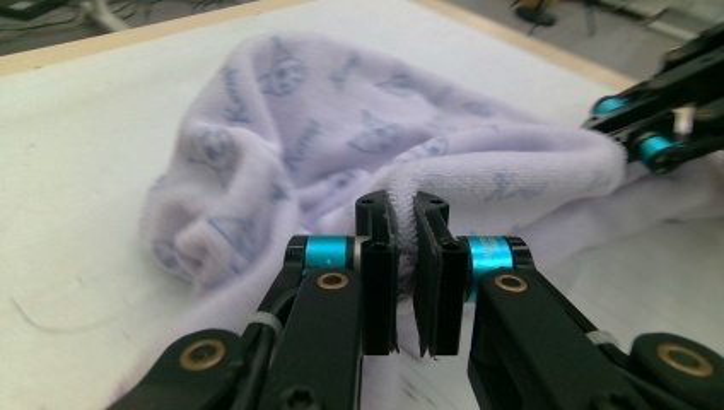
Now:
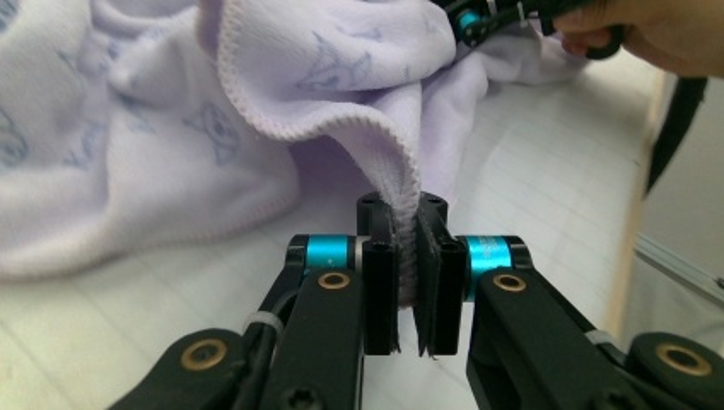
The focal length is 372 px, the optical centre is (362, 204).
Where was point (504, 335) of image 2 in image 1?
on the gripper
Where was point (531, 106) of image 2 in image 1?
[691, 257]
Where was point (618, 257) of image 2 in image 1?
out of view
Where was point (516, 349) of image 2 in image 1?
on the gripper
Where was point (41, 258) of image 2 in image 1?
out of view
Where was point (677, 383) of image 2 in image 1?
on the gripper
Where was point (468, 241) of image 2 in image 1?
on the gripper
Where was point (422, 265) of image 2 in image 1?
on the gripper
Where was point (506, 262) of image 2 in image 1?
on the gripper
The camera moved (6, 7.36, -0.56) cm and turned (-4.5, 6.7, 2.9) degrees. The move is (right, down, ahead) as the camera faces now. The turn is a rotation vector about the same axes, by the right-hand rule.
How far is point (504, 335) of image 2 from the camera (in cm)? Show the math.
Match in image 1: it moves with the camera, so can't triangulate
Depth ≈ 6.2 cm
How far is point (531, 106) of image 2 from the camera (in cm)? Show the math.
Match in image 1: (691, 257)
Lens distortion: small
Corrected for the turn = (691, 257) rotated by (4.5, -6.7, -2.9) degrees = (620, 210)
Shift in y = 210 - 106 = 104 px
Pixels from centre = 210 - 204 = 6 px
Depth = (focal length * move down - pixels from centre * move ahead) / shift = (372 * 7.36 - 6 * (-0.56)) / 104 = (2737.92 - (-3.36)) / 104 = 2741.28 / 104 = 26.4 cm
